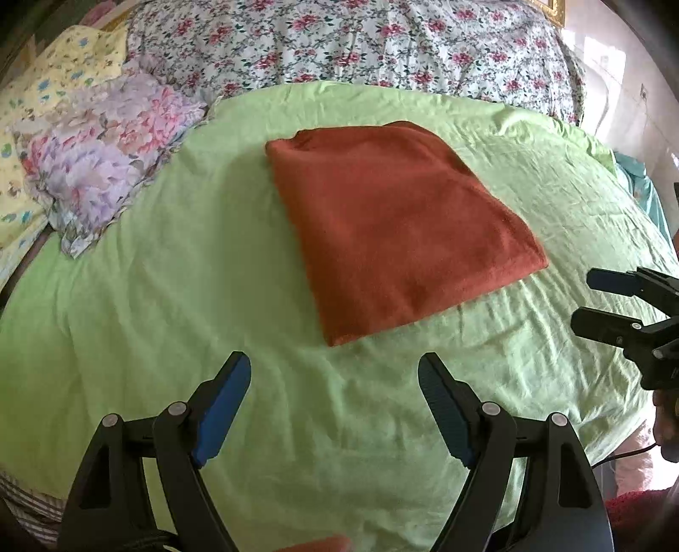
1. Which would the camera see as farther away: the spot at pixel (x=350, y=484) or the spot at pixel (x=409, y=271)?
the spot at pixel (x=409, y=271)
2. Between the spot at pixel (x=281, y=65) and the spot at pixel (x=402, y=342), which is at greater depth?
the spot at pixel (x=281, y=65)
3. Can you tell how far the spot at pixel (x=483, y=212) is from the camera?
about 225 mm
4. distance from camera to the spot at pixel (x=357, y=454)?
about 148 mm
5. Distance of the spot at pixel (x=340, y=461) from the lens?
about 145 mm
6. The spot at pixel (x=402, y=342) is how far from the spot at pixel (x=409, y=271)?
about 54 mm
